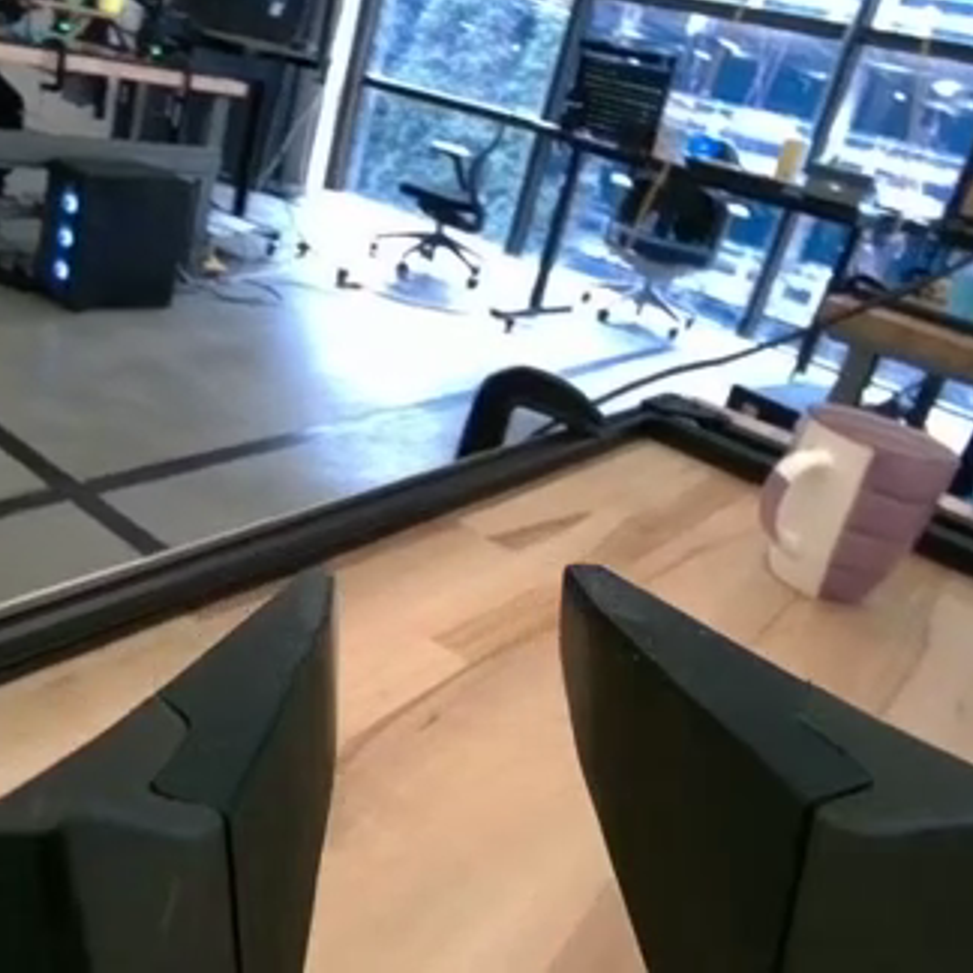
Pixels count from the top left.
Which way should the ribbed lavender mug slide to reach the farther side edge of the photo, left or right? Left
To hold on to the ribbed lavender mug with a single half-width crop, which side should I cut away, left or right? Left
